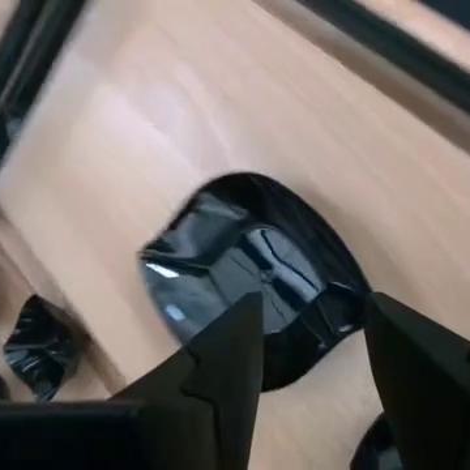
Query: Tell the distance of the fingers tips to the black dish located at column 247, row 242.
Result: Roughly 6.7 centimeters
